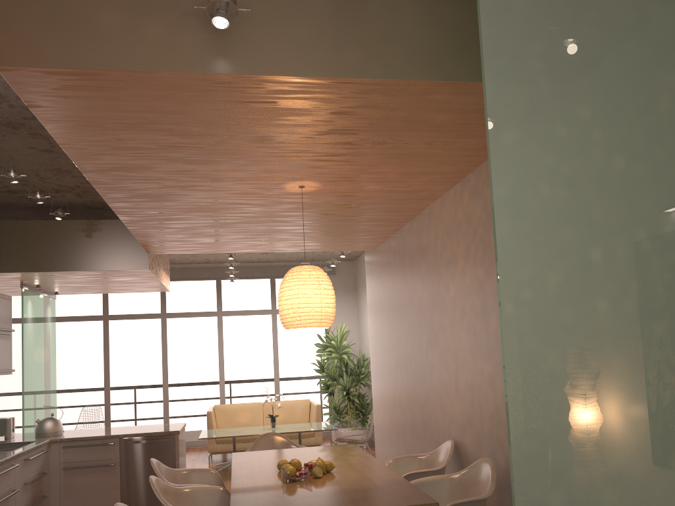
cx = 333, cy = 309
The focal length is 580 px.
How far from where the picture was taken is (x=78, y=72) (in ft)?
7.97

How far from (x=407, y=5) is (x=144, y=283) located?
5.80m

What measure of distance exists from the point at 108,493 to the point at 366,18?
485cm

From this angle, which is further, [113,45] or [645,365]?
[113,45]

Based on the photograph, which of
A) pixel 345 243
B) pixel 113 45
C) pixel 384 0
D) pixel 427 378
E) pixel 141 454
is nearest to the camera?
pixel 113 45

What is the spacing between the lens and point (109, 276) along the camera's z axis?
22.5 feet

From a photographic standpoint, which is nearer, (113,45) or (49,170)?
(113,45)

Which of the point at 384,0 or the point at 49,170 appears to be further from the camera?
the point at 49,170

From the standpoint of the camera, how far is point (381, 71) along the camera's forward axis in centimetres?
262

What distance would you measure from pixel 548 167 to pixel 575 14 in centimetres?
45

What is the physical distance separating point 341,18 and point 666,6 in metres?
1.39

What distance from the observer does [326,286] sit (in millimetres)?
4032

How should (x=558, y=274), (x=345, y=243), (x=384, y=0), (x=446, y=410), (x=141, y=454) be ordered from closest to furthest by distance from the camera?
(x=558, y=274) < (x=384, y=0) < (x=446, y=410) < (x=141, y=454) < (x=345, y=243)

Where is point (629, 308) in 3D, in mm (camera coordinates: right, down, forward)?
(792, -4, 1553)

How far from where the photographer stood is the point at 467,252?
4.18 m

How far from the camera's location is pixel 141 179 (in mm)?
3872

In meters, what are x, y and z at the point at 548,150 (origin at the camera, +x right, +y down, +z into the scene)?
(0.58, -0.42, 1.55)

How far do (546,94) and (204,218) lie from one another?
12.6ft

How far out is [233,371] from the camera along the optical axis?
10.9 metres

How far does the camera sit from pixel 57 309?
10.5m

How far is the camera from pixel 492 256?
3.79 metres

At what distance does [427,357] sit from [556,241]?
3.66 metres

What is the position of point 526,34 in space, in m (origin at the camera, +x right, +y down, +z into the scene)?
(0.52, -0.74, 1.57)
